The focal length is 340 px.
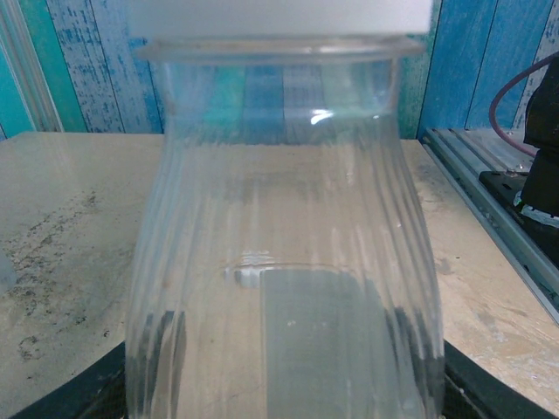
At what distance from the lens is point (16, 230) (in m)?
0.341

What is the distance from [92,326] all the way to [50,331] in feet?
0.089

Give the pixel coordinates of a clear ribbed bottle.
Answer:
[279, 262]

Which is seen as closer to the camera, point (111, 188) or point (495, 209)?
point (495, 209)

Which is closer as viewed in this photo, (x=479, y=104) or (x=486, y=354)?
(x=486, y=354)

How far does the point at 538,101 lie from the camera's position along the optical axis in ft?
0.966

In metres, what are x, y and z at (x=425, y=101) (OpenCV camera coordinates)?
(0.253, -0.189, 0.592)

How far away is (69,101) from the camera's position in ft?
2.167

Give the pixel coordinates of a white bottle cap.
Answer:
(279, 16)

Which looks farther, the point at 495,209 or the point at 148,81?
the point at 148,81

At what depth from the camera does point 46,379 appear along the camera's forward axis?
0.662ft

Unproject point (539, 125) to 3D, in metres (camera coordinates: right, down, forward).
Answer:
(0.226, -0.074, 0.296)

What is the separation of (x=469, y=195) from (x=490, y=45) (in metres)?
0.296

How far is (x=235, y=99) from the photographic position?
0.957 ft

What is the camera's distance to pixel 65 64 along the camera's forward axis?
0.624 metres

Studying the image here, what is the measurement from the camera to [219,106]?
0.294 metres

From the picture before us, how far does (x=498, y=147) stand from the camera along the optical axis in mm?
526

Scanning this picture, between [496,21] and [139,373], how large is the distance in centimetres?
66.6

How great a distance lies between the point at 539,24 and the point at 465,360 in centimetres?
66.6
